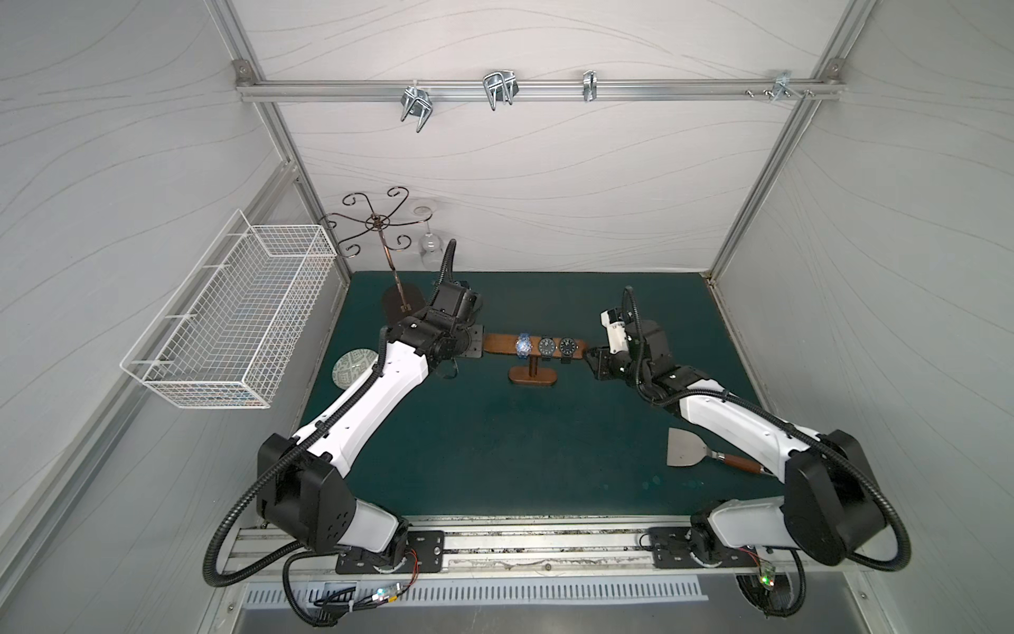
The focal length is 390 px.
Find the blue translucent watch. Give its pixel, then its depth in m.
(523, 346), 0.870 m
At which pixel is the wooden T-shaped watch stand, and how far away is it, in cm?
(493, 343), 89.2 cm
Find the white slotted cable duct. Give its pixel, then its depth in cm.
(302, 595), 71.2 cm
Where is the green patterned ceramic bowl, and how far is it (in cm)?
(350, 365), 99.2 cm
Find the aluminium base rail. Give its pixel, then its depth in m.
(486, 549), 0.764 m
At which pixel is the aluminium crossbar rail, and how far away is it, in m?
(261, 80), 0.811 m
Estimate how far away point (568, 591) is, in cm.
71.3
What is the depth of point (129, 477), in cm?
55.3
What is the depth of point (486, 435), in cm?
90.7
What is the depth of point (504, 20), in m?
0.750
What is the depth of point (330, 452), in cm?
42.7
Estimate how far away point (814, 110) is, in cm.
85.9
